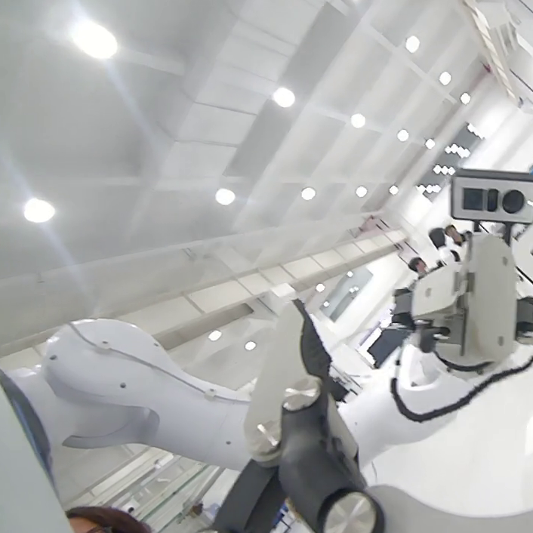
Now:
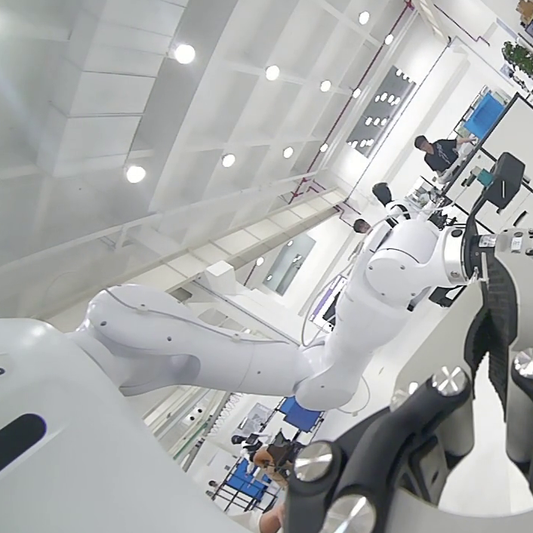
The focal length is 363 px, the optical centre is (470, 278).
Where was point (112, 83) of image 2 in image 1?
[215, 116]
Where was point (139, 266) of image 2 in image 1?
[210, 280]
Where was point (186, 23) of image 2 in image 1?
[289, 71]
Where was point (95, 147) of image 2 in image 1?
[190, 170]
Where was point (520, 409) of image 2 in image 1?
moved
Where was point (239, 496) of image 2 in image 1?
hidden
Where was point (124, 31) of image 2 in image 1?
[231, 73]
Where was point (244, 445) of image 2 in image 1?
hidden
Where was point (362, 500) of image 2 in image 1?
on the gripper
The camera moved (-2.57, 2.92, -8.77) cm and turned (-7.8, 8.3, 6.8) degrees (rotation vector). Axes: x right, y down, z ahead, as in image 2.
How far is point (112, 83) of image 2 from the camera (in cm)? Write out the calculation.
Same point in image 1: (215, 116)
Lens distortion: too large to triangulate
Estimated depth ≈ 263.0 cm
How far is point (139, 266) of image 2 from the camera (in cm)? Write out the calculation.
Same point in image 1: (210, 280)
Lens distortion: too large to triangulate
Estimated depth ≈ 402.3 cm
